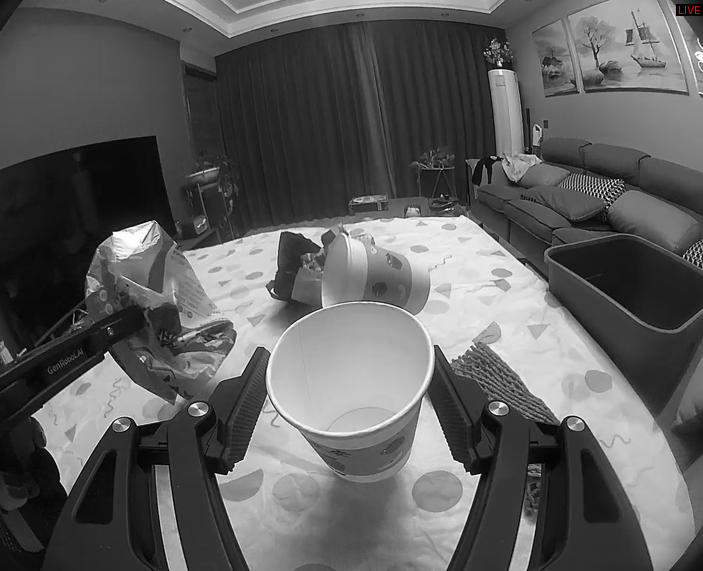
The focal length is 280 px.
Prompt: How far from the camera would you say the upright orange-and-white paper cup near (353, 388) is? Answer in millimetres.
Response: 143 mm

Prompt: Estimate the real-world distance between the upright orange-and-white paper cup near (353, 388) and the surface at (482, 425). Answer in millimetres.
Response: 83 mm

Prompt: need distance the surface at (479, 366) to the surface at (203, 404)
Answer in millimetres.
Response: 211 mm

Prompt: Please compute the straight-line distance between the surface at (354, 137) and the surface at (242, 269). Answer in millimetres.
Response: 2846 mm

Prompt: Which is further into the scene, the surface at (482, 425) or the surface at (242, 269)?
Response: the surface at (242, 269)

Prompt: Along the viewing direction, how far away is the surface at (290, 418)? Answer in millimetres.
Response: 88 mm

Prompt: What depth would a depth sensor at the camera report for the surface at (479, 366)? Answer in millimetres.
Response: 216 mm

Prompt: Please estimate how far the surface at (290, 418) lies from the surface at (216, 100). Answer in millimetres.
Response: 3722 mm

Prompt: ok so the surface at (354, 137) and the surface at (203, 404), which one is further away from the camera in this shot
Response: the surface at (354, 137)

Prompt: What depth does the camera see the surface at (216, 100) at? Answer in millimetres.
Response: 2594 mm

